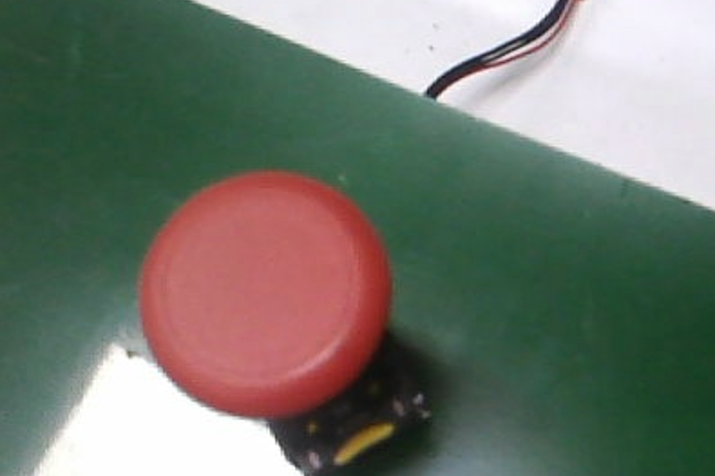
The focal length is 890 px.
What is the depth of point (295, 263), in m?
0.133
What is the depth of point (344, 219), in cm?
13.6
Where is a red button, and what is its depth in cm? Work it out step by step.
Location: (265, 286)
Edge pixels: (140, 295), (390, 295)
Size in pixels = 390 - 140 = 250 px
Actual size ≈ 3.7 cm
Depth = focal length · actual size / size in pixels = 890 · 3.7 / 250 = 13.2 cm
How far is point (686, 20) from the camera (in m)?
0.309
